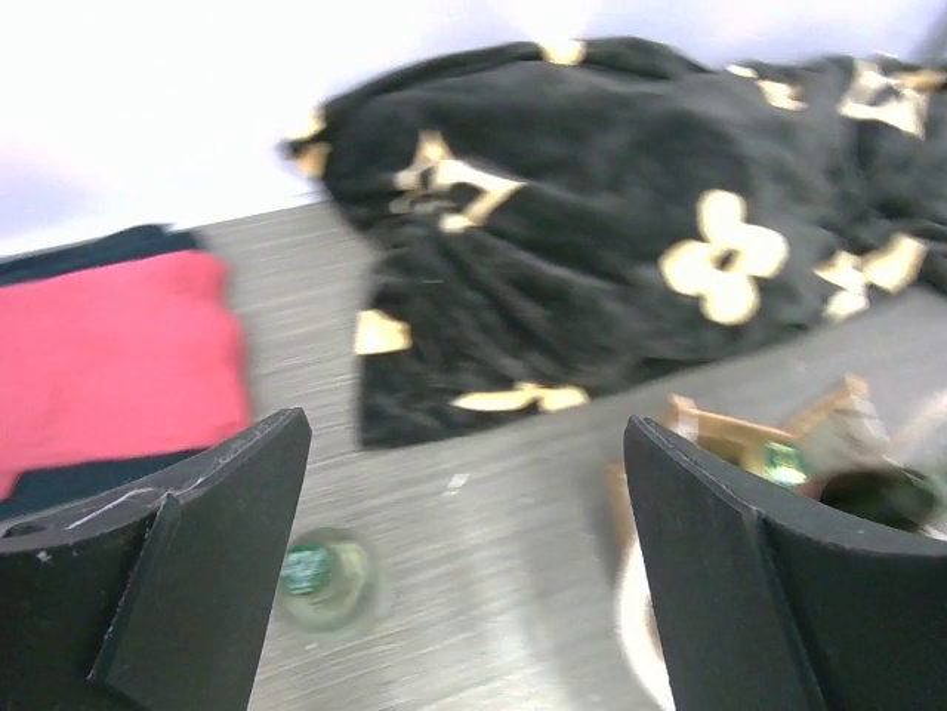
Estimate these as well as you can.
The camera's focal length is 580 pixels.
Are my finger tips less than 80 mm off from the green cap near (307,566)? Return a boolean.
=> False
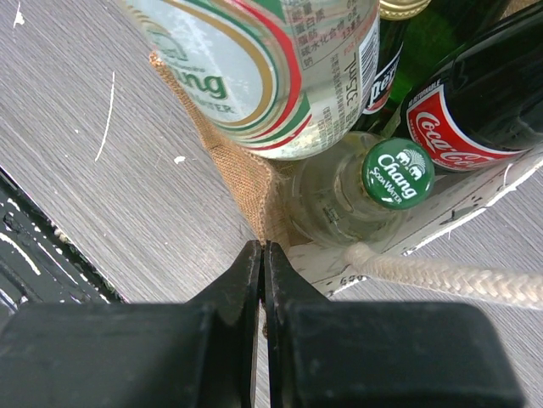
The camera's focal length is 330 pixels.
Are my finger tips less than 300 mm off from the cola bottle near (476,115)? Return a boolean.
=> True
